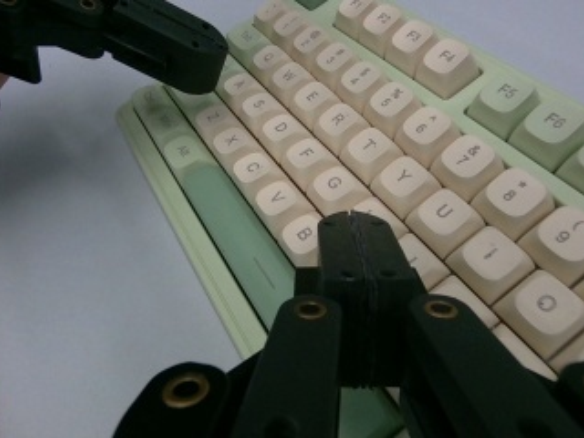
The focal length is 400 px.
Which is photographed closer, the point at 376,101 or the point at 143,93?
the point at 376,101

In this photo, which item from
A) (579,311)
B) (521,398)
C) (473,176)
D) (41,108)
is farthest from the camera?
(41,108)

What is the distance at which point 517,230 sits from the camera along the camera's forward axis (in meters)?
0.112

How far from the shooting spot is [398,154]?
138 mm

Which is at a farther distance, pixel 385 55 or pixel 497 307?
pixel 385 55

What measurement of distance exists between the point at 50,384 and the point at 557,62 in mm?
262

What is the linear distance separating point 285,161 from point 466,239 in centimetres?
7.2

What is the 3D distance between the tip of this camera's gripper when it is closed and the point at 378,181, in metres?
0.034

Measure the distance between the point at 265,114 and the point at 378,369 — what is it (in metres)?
0.122

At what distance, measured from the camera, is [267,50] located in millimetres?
189

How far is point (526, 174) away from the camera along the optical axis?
0.379ft

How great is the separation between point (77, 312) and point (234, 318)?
0.086 m

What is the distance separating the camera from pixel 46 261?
0.640 feet

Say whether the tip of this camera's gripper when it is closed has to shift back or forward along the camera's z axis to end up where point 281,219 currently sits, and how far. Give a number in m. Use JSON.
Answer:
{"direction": "forward", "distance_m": 0.026}

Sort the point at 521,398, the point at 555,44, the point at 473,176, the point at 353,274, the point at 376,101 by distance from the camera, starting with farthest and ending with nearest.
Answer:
the point at 555,44 → the point at 376,101 → the point at 473,176 → the point at 353,274 → the point at 521,398

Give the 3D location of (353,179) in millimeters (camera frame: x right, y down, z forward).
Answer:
(22, -14, 138)

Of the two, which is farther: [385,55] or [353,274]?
[385,55]

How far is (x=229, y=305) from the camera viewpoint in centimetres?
13.3

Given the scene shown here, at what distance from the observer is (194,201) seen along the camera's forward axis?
157 mm

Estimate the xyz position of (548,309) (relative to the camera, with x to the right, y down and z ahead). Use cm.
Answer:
(6.7, 2.4, 9.9)

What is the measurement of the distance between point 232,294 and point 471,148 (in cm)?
9.2

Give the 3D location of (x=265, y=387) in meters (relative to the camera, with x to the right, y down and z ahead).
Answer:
(-0.003, 0.022, 0.051)

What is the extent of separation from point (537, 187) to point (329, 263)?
7.7 centimetres

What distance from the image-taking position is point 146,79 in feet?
0.847

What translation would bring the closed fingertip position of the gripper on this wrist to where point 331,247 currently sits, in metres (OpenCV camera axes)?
(-0.007, -0.001, -0.030)

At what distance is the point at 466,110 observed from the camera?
144mm

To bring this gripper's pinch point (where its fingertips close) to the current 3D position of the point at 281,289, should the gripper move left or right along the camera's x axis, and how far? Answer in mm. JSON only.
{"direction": "left", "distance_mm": 18}
